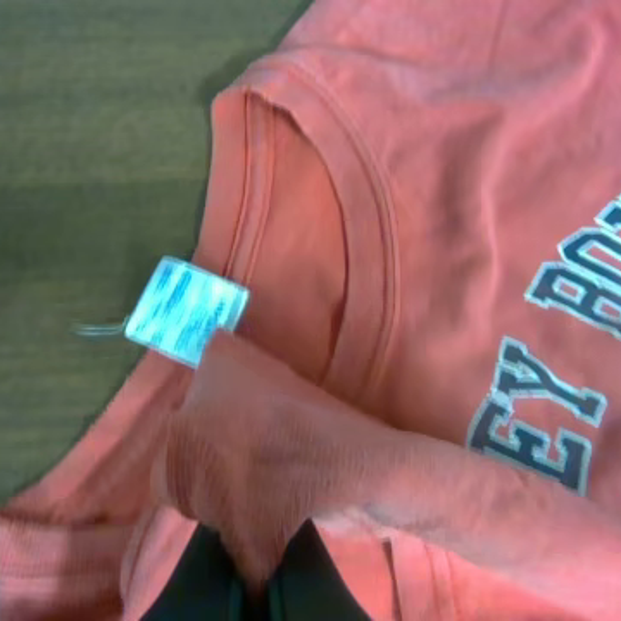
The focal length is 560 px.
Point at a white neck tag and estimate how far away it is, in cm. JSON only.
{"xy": [188, 302], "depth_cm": 19.9}
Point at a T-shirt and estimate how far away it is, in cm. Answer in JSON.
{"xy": [504, 390], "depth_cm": 20.1}
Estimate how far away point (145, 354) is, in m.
0.203
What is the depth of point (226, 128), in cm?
22.0
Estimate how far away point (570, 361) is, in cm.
20.6
